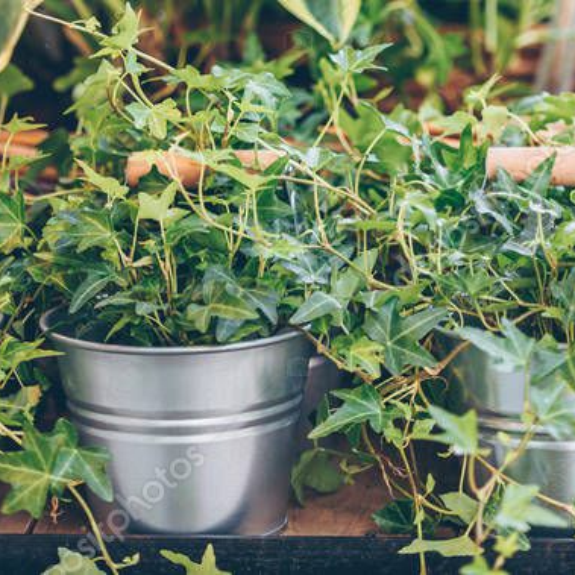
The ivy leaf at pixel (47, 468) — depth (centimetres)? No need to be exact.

Somewhere near 80 cm.

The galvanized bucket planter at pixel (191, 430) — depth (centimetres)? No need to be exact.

Somewhere near 83 cm.

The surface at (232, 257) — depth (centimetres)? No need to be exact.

Somewhere near 84 cm.

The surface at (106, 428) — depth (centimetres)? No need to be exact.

Somewhere near 83 cm.

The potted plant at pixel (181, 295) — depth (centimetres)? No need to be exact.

Somewhere near 84 cm.

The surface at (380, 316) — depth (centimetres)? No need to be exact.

Somewhere near 82 cm.

